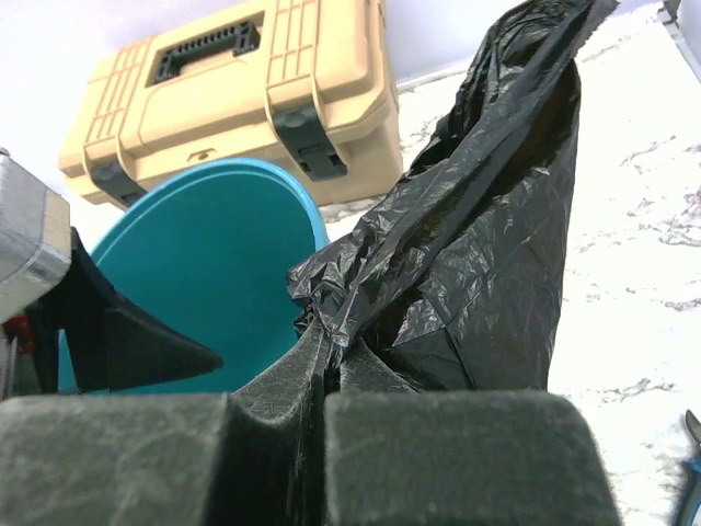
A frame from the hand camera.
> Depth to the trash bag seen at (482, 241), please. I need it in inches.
Approximately 5.6 inches.
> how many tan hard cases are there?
there is one tan hard case.
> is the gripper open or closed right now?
it's closed, pinching some thin black plastic.
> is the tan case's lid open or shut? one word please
shut
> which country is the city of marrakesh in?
morocco
